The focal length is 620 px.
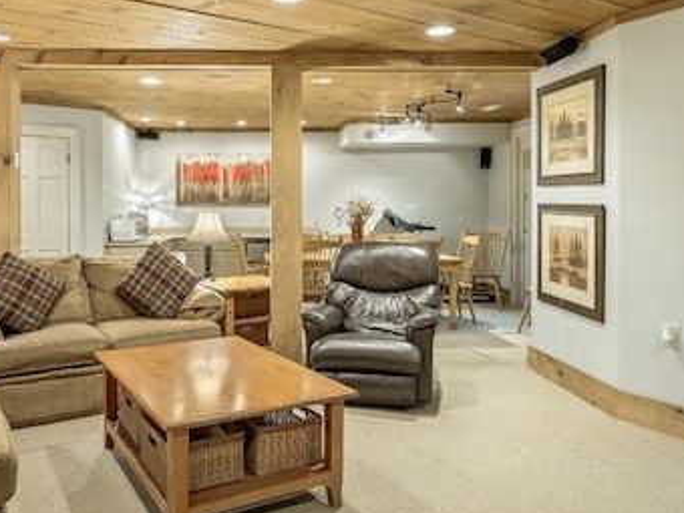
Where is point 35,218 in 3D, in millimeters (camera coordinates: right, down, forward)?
(-3076, -382, 5825)

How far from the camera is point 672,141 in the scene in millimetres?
3428

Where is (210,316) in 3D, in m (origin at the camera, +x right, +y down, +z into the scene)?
(-0.92, 0.41, 4.19)

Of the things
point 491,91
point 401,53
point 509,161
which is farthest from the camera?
point 509,161

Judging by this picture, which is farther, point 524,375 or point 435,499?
point 524,375

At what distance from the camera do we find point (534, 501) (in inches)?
105

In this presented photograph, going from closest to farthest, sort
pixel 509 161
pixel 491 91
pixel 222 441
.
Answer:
pixel 222 441 < pixel 491 91 < pixel 509 161

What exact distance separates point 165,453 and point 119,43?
2.70 m

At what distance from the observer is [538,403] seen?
3.97m

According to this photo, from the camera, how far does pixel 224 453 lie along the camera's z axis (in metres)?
2.32

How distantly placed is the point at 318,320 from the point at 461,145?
16.0ft

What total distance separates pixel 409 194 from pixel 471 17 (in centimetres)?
485

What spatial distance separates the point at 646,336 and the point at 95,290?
3.38 meters

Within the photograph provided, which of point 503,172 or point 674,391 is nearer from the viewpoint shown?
point 674,391

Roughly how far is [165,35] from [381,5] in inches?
53.1

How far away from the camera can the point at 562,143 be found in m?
4.19

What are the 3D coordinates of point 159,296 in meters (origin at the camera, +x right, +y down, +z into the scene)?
(-1.25, 0.27, 4.09)

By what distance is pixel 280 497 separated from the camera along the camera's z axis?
2.54 metres

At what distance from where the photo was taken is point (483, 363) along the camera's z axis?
4.94 meters

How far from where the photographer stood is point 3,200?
389 cm

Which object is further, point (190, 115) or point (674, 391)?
point (190, 115)

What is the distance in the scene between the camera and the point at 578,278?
4.06 meters

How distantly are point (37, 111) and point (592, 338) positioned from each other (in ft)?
17.0
